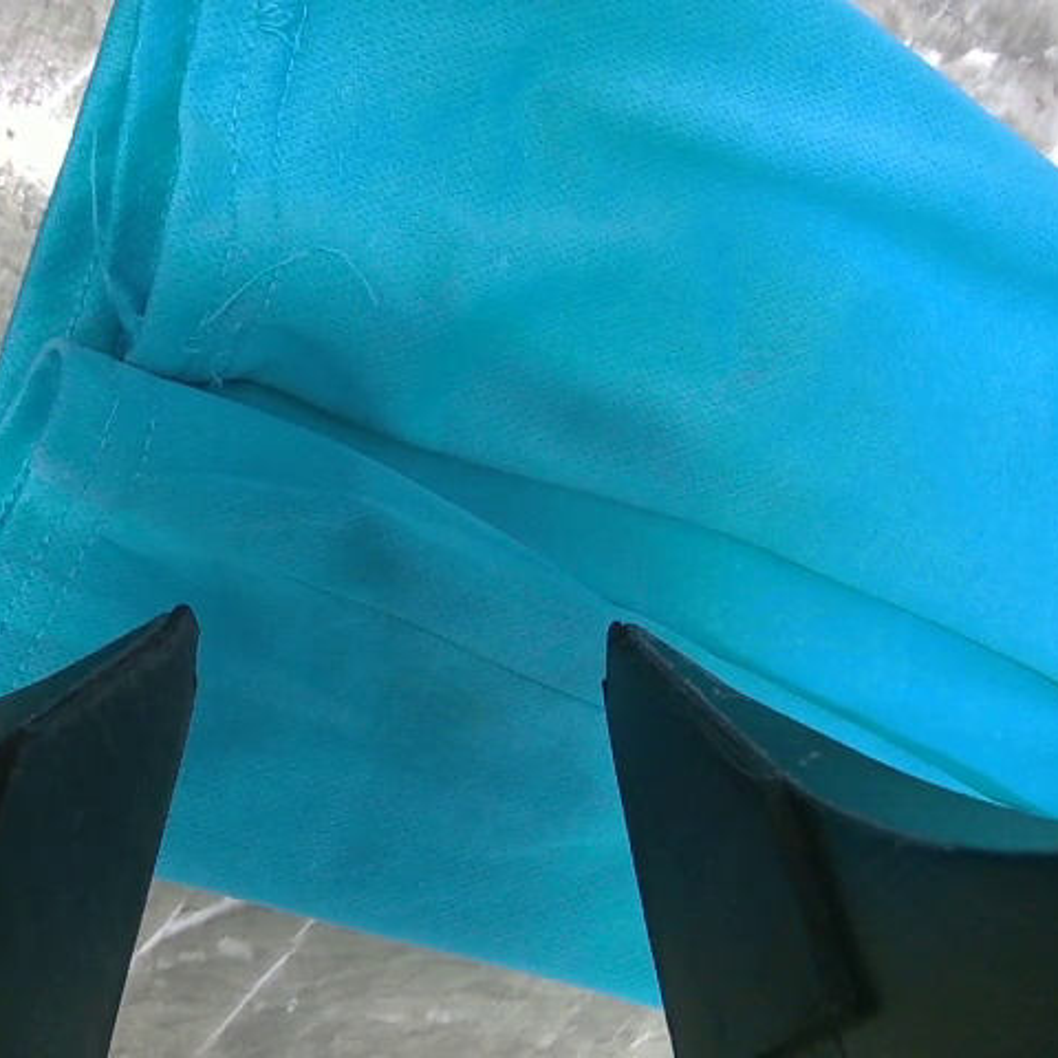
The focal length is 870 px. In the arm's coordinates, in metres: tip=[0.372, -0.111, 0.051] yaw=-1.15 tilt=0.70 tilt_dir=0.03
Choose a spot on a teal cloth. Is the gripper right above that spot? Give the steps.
Teal cloth: at (459, 336)
Going straight down, the gripper lands at: (361, 588)
Error right in the image ≈ 0.019 m
Error up in the image ≈ 0.051 m
Image right, in the arm's axes = (cos(yaw), sin(yaw)) = (cos(-1.15), sin(-1.15)) = (0.408, -0.913)
Image up, in the arm's axes = (-sin(yaw), cos(yaw)) = (0.913, 0.408)
Move = error right * image right + error up * image up = 0.019 * (0.408, -0.913) + 0.051 * (0.913, 0.408) = (0.054, 0.003) m
Goal = tip + move = (0.372, -0.111) + (0.054, 0.003) = (0.426, -0.108) m
Length of the move = sqrt(0.054^2 + 0.003^2) = 0.054 m
Lined up (within 0.02 m)? 0.054 >= 0.02, so no
